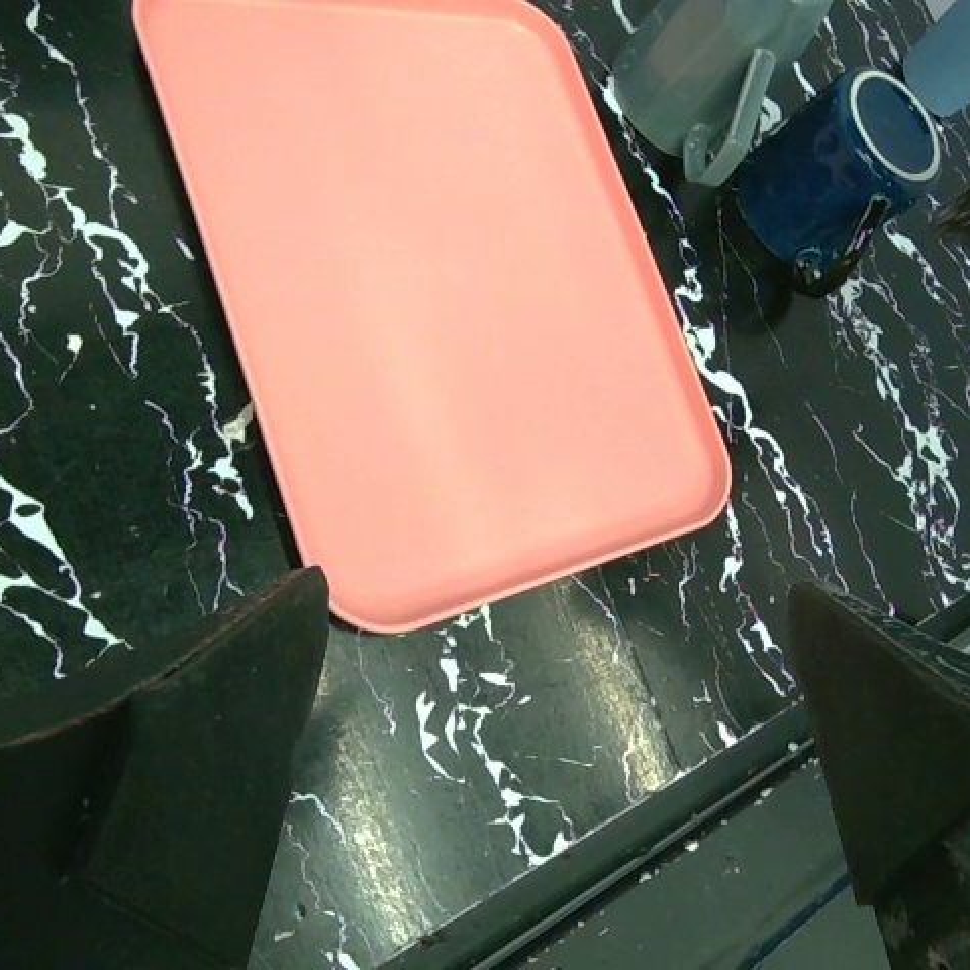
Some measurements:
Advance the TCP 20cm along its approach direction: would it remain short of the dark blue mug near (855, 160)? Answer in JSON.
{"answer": true}
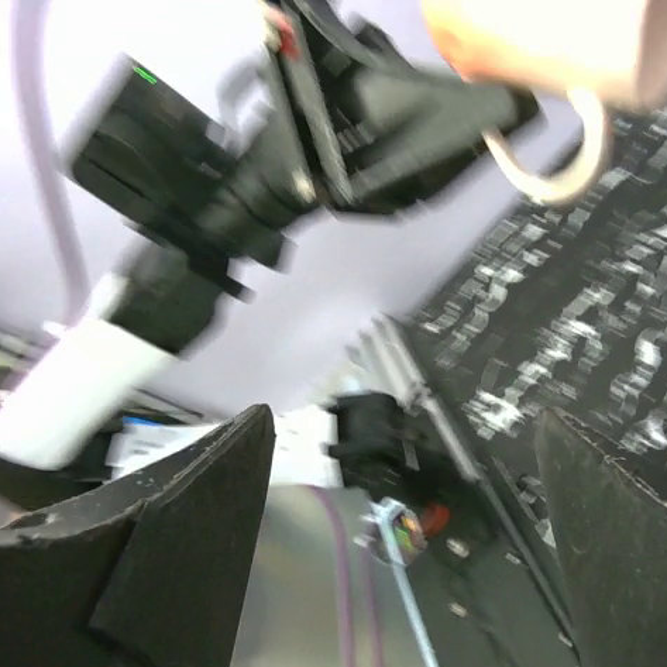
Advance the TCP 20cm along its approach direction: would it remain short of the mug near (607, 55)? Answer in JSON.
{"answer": false}
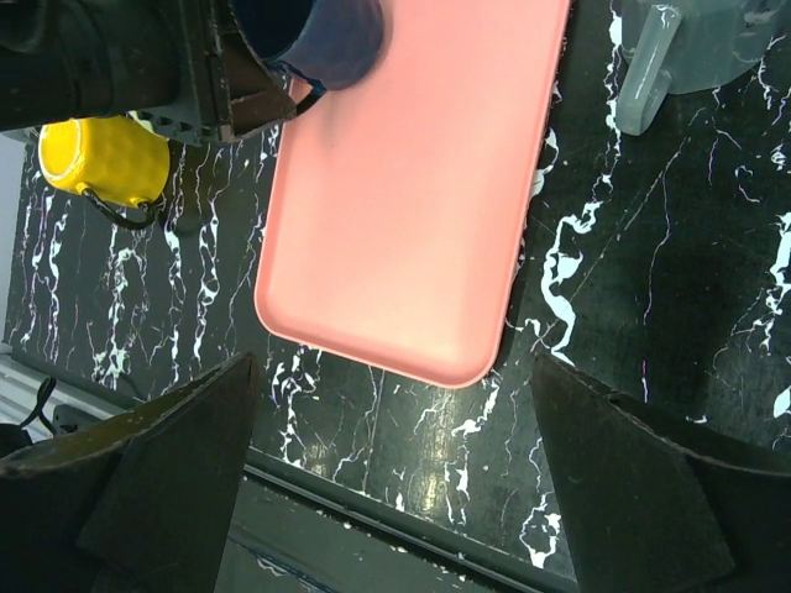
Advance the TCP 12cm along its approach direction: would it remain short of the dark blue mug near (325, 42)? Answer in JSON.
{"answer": true}
